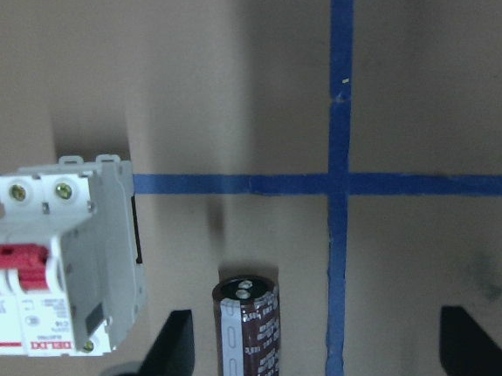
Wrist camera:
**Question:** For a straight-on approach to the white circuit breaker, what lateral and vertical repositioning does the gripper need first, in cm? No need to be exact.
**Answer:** Left by 9 cm / up by 2 cm.

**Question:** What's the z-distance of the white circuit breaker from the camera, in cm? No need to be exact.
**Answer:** 14 cm.

